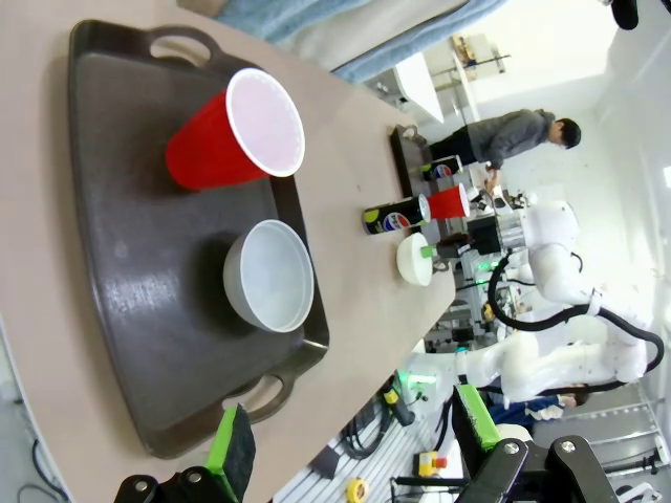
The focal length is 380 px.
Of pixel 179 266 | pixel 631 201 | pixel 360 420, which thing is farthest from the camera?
pixel 631 201

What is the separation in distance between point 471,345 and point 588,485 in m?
2.886

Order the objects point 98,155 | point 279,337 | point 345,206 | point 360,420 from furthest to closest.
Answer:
point 360,420 > point 345,206 > point 279,337 > point 98,155

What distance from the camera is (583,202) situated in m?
4.290

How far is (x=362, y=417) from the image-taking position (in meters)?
0.823

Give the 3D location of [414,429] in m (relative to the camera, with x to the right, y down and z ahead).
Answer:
(0.248, 0.537, 1.089)

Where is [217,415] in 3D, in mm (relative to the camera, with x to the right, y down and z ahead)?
(-109, 147, 321)

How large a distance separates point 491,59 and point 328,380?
14.566ft

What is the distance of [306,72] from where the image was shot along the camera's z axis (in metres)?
0.602

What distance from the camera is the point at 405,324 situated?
78.6 centimetres

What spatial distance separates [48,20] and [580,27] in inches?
187.76

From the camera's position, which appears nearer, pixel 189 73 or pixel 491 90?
pixel 189 73

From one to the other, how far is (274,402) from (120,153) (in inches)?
10.95

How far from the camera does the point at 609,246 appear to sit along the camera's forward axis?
4153mm

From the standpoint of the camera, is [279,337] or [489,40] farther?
[489,40]

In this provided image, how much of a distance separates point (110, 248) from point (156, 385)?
120 millimetres

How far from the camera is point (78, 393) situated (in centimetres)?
22.3

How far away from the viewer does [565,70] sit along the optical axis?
3.631 m

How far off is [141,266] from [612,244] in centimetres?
545.0

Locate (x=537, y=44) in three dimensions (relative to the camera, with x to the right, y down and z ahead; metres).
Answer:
(2.299, -2.422, 3.418)

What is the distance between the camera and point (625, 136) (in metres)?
3.624

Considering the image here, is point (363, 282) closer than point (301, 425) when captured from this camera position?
No

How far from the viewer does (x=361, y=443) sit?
0.819 meters
